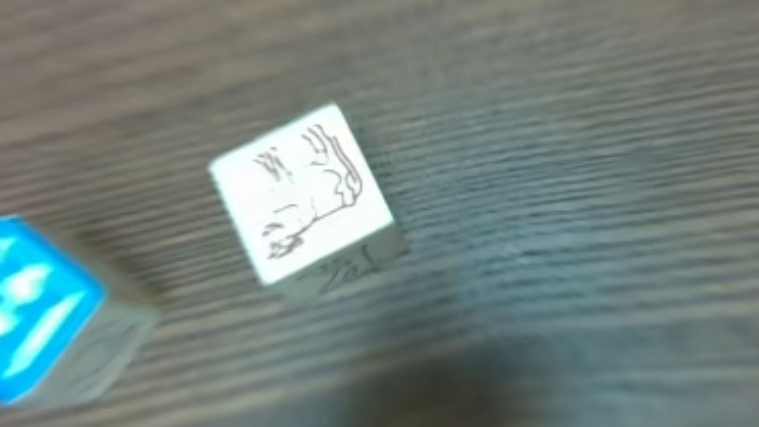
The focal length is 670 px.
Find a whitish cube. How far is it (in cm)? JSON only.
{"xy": [297, 184], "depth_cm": 13.7}
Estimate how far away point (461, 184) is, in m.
0.168
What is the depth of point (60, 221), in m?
0.171
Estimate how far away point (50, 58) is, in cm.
17.6
